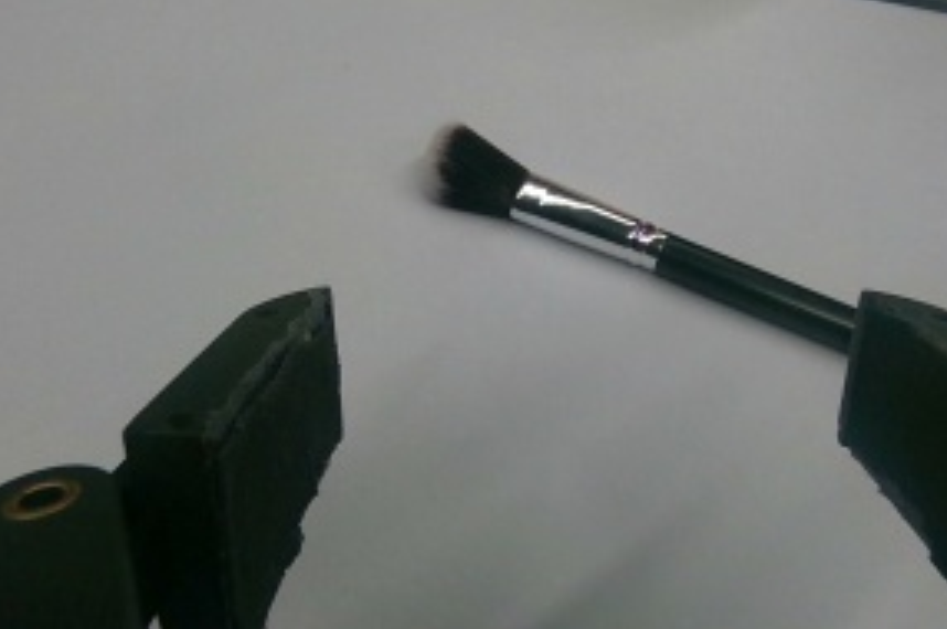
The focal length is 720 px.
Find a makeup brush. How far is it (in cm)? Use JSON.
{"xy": [488, 187], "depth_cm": 21.7}
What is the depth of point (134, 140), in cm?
23.5
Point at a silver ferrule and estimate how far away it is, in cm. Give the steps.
Position in the image: (551, 206)
Endpoints: (517, 194), (661, 252)
Span in pixels = sqrt((661 - 517)^2 + (252 - 194)^2) = 155 px
True span: about 4.6 cm
Distance = focal length * true span / span in pixels = 720 * 4.6 / 155 = 21.4 cm
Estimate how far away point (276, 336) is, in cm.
8.0
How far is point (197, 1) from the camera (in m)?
0.290
